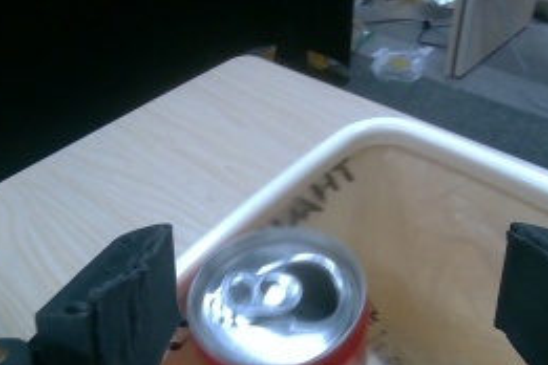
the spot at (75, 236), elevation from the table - 0.000 m
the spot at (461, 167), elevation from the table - 0.138 m
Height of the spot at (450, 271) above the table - 0.077 m
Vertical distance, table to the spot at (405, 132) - 0.145 m
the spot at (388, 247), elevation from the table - 0.074 m
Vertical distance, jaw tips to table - 0.177 m
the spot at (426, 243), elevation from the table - 0.088 m
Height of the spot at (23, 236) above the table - 0.000 m
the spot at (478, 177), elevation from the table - 0.136 m
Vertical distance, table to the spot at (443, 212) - 0.111 m
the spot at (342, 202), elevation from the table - 0.112 m
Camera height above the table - 0.263 m
